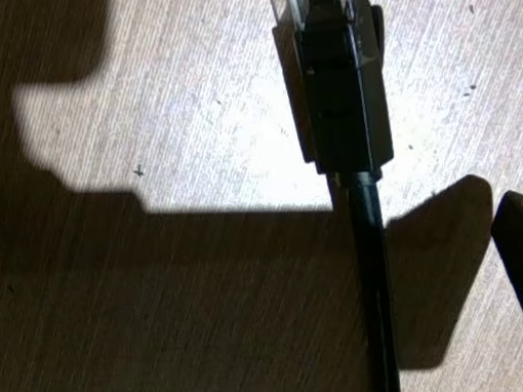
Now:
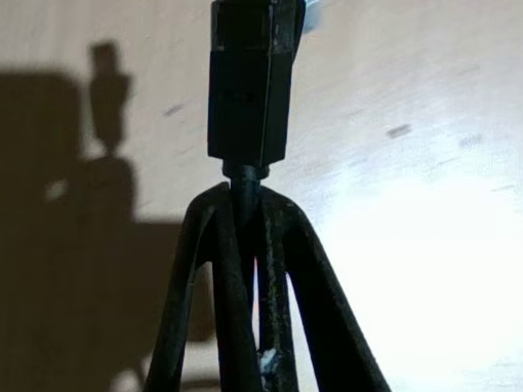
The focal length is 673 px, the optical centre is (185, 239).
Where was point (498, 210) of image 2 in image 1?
out of view
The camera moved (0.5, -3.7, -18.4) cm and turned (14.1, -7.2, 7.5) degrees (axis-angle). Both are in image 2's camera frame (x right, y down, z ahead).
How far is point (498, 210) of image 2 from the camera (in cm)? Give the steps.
Same point in image 1: out of view, so can't triangulate
Depth ≈ 31.0 cm
